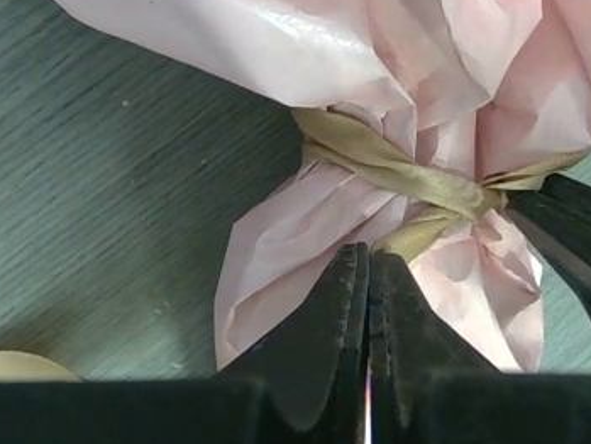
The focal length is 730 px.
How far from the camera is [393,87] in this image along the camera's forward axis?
0.425ft

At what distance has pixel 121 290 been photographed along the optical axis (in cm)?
20.2

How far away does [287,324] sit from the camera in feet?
0.333

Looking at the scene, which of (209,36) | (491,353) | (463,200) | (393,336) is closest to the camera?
(393,336)

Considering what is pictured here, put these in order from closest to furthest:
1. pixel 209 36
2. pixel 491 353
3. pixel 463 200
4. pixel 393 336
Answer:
pixel 393 336 → pixel 209 36 → pixel 463 200 → pixel 491 353

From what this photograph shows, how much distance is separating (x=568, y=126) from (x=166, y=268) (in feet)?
0.369

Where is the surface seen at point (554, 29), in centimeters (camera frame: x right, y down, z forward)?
(5.3, -4.0, 14.4)

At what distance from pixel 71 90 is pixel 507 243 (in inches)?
4.17

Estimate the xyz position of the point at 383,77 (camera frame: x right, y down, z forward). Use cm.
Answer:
(1.6, -2.6, 12.7)

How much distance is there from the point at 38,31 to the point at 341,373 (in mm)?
112

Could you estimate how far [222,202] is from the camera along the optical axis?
0.200 meters

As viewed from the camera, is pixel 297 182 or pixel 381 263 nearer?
pixel 381 263

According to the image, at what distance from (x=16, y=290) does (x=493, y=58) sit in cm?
13.0

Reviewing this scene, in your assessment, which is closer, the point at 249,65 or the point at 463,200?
the point at 249,65

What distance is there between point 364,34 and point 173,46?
0.105ft

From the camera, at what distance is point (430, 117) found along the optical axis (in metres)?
0.139

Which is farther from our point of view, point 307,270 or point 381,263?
point 307,270

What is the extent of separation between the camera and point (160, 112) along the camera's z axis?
0.586 feet

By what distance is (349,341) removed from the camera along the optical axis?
9.4 centimetres

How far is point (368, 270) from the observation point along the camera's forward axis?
0.416 ft

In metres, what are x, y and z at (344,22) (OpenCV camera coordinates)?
(0.008, -0.033, 0.120)

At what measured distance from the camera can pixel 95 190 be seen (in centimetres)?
18.3

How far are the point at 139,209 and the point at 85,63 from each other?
4.1cm
